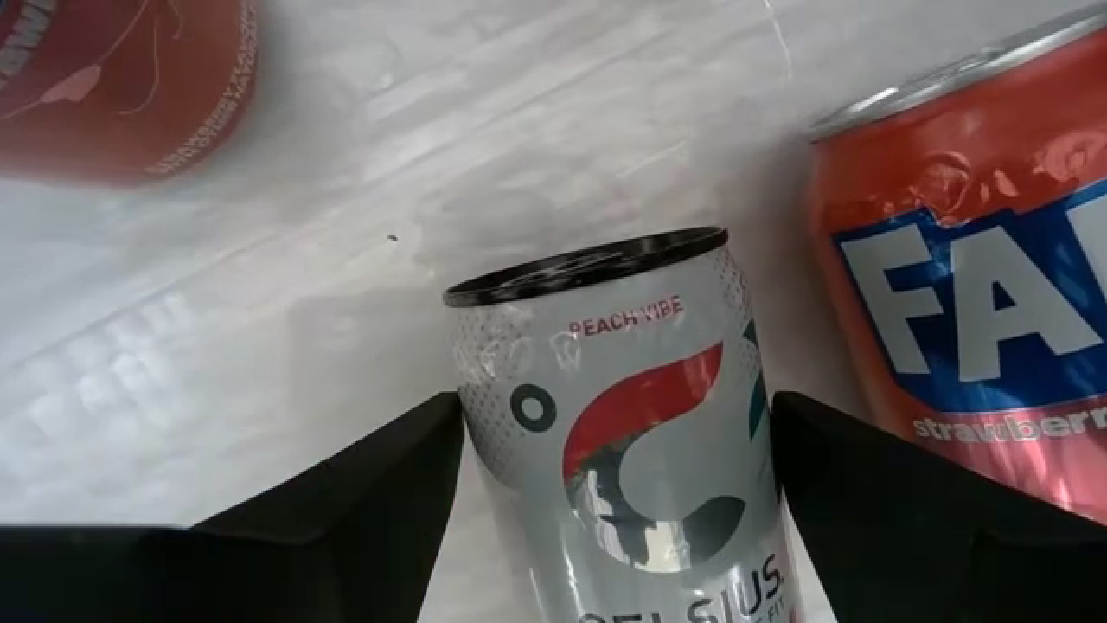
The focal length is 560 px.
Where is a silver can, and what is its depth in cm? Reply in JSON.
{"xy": [609, 357], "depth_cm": 8.1}
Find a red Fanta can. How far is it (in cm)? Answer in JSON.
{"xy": [959, 192], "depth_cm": 8.6}
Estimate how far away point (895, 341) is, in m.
0.10
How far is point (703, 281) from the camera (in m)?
0.08
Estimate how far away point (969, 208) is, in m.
0.09
